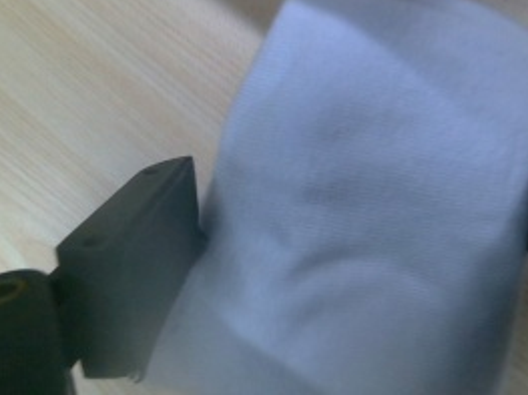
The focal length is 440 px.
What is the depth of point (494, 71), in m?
0.09
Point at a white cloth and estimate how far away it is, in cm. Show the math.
Position in the image: (350, 293)
Opposite edges: (220, 157), (524, 254)
Apparent span = √((524 − 220)² + (254 − 157)²) = 319 px
True span ≈ 6.6 cm
Depth = focal length × true span ÷ apparent span = 440 × 6.6 ÷ 319 = 9.1 cm
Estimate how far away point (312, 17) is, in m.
0.09
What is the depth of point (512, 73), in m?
0.09
